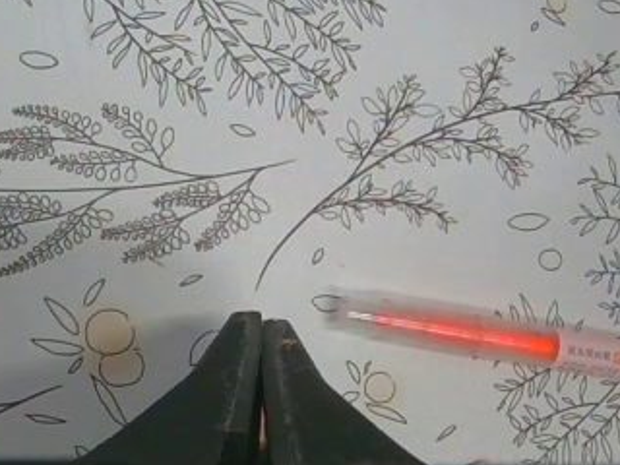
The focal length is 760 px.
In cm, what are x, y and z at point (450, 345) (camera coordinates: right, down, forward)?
(3.3, 2.7, 18.3)

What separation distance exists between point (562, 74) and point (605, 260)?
4.9 centimetres

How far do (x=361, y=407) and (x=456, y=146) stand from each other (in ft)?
0.222

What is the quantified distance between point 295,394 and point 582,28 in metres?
0.145

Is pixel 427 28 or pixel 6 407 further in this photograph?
pixel 427 28

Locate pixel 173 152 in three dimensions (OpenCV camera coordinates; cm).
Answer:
(-3.1, -1.8, 17.0)

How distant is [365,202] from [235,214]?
32 mm

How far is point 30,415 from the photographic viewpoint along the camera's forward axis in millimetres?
158

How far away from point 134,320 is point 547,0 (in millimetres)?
132

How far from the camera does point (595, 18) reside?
0.204 metres

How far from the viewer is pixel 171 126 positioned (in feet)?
0.559

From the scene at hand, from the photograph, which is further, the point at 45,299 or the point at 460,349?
the point at 460,349

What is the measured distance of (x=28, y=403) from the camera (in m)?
0.158

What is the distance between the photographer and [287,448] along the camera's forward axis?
0.084 m

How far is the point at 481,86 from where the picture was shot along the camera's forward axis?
0.193 m

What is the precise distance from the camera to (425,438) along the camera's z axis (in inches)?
7.18

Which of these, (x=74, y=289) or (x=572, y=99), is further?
(x=572, y=99)

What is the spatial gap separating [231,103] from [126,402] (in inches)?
2.79

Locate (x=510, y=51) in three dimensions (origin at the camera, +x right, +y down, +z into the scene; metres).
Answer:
(0.051, -0.046, 0.196)

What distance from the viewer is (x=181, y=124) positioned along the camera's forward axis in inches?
6.74

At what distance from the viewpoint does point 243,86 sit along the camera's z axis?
17.6 cm
